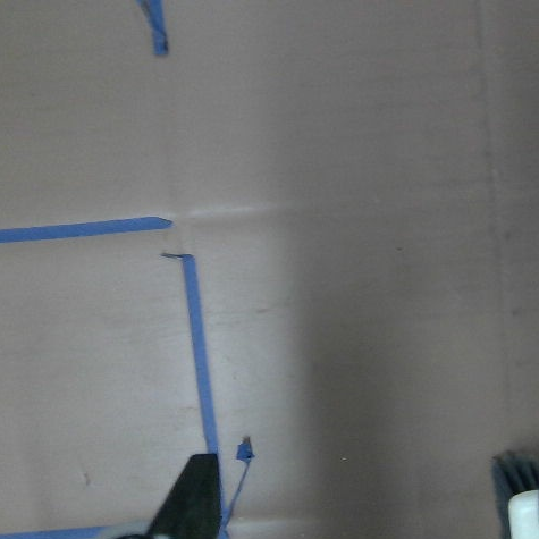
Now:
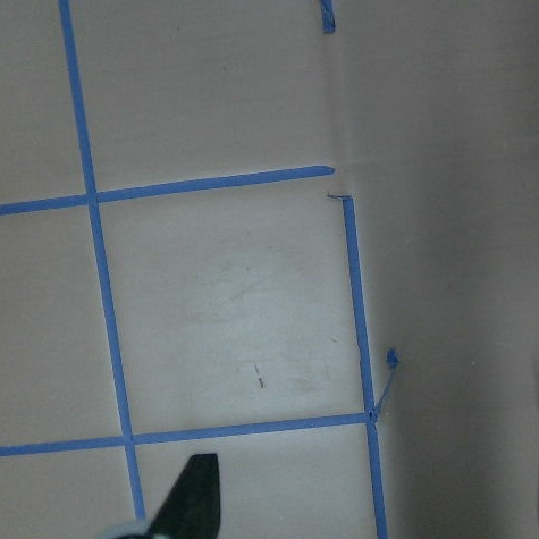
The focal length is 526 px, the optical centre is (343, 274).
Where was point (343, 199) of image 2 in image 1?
[182, 258]
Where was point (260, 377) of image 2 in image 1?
[85, 472]
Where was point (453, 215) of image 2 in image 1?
[316, 281]
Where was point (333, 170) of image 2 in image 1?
[169, 223]
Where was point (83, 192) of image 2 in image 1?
out of view
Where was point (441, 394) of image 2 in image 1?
[304, 495]
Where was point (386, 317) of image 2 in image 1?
[237, 402]
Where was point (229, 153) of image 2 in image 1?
[46, 203]
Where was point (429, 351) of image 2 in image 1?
[289, 443]
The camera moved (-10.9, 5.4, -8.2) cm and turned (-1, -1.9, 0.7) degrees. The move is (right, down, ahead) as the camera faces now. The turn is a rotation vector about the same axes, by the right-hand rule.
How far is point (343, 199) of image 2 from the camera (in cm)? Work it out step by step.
Match in image 1: (182, 258)
Lens distortion: small
Without the rotation = (182, 258) rotated by (1, 1.9, -0.7) degrees = (201, 251)
Shift in x = 201 − 343 = -142 px
Pixels from centre = 201 − 343 = -142 px
Depth = (focal length × move right − pixels from centre × move ahead) ÷ shift = (526 × (-10.9) − (-142) × (-8.2)) ÷ (-142) = (-5733.4 − 1164.4) ÷ (-142) = -6897.8 ÷ (-142) = 48.6 cm
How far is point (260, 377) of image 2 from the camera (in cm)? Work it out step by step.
Match in image 1: (85, 472)
Lens distortion: small
Without the rotation = (85, 472) rotated by (1, 1.9, -0.7) degrees = (110, 462)
Shift in x = 110 − 260 = -150 px
Pixels from centre = 110 − 343 = -233 px
Depth = (focal length × move right − pixels from centre × move ahead) ÷ shift = (526 × (-10.9) − (-233) × (-8.2)) ÷ (-150) = (-5733.4 − 1910.6) ÷ (-150) = -7644 ÷ (-150) = 51.0 cm
